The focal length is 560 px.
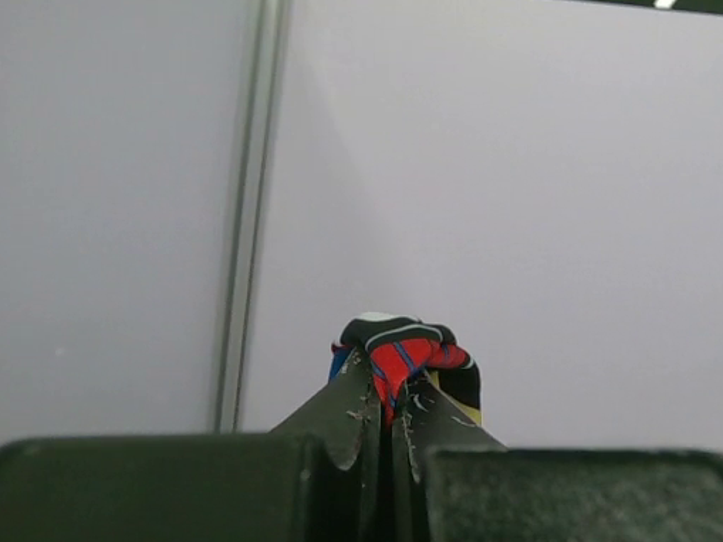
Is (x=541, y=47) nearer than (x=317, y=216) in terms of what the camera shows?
Yes

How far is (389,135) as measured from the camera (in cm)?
57.8

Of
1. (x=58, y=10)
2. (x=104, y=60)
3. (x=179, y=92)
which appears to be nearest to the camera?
(x=58, y=10)

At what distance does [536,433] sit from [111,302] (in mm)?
423

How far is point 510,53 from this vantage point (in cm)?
53.2

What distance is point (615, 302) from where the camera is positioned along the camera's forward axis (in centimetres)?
52.3

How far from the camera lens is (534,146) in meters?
0.534

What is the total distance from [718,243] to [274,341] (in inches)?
18.45

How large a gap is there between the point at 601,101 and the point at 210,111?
379 mm

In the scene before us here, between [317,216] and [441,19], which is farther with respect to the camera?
[317,216]

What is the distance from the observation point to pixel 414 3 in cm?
55.5

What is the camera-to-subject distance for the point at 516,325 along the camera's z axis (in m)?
0.554

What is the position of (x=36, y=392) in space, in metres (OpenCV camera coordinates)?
(-0.243, 0.091, 0.426)

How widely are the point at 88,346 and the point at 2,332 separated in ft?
0.259

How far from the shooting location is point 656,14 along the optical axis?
1.603ft

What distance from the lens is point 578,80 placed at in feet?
1.692

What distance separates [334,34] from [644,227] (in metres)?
0.369

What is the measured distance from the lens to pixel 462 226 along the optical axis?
563mm

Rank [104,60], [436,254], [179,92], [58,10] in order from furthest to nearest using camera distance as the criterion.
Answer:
[436,254] → [179,92] → [104,60] → [58,10]

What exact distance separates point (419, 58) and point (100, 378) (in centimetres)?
42.3

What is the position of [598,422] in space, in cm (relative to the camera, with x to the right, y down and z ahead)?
(23.8, 15.2, 53.5)

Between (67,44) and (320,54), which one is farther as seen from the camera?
(320,54)

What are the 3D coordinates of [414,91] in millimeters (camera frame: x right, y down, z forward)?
(54, -183, 565)
